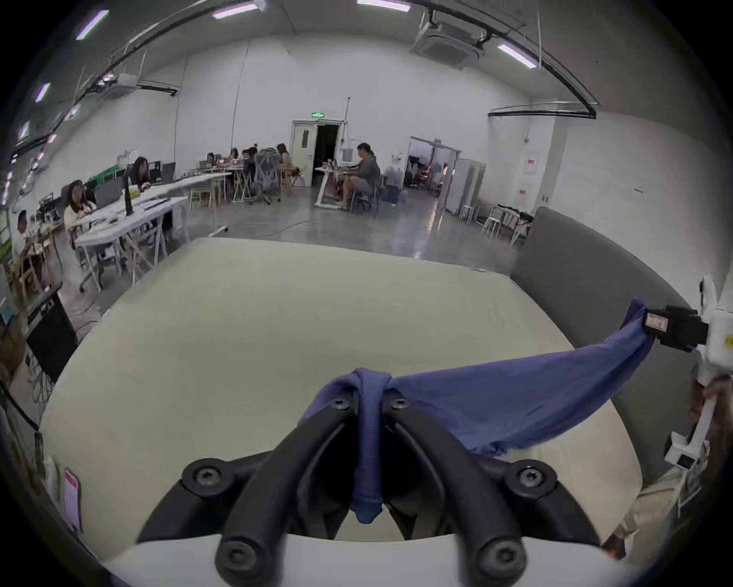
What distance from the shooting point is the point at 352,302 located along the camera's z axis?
2.405 ft

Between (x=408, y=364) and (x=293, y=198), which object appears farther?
(x=293, y=198)

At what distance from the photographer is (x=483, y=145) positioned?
17.780 feet

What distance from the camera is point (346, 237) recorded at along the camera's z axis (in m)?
2.823

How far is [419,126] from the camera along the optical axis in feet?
16.855

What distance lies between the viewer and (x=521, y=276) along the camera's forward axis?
1.103 metres

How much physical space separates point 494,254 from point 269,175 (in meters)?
4.460

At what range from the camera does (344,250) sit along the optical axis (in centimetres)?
108.8

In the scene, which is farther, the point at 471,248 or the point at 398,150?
the point at 398,150

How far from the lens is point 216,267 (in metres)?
0.775

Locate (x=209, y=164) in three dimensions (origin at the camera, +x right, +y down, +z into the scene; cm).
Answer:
(-386.2, -319.4, 377.8)

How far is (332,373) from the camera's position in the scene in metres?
0.486

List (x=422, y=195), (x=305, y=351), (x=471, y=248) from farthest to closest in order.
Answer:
(x=422, y=195)
(x=471, y=248)
(x=305, y=351)

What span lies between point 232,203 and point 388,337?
14.925ft

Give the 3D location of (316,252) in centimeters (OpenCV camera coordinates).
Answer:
(-24.6, -20.4, 102.7)

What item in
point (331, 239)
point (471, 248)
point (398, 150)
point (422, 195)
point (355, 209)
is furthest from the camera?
point (422, 195)

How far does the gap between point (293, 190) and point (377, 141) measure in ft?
9.345

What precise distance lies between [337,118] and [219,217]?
14.878ft

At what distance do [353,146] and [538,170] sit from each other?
6060 millimetres

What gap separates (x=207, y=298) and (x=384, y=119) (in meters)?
6.791

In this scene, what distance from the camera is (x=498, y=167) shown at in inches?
229.61

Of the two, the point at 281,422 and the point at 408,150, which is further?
the point at 408,150

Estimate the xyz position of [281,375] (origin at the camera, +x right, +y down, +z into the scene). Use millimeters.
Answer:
(-197, 186, 454)
